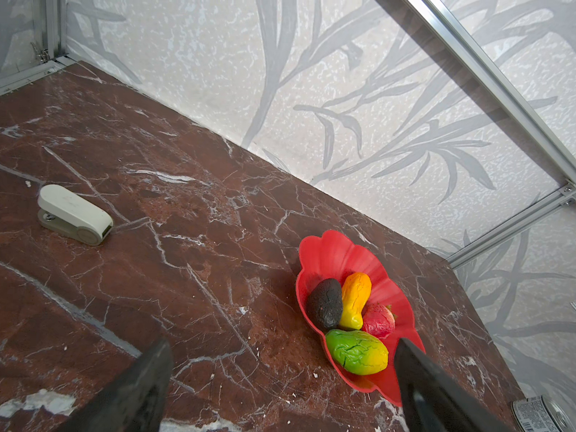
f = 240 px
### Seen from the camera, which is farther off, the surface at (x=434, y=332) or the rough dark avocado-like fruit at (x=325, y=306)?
the surface at (x=434, y=332)

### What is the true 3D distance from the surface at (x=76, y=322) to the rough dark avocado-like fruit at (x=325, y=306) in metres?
roughly 0.274 m

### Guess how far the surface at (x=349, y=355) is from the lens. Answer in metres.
roughly 0.298 m

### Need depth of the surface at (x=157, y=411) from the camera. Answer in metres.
roughly 0.084 m

